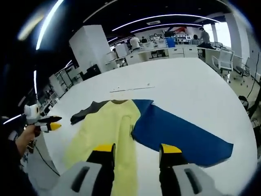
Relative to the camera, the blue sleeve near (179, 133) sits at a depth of 20.4cm.
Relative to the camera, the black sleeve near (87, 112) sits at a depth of 41.6cm.
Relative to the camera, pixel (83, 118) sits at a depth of 40.7cm.
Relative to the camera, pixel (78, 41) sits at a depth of 188.7cm.
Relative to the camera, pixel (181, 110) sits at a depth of 26.1cm.
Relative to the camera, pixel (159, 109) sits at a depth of 28.9cm.
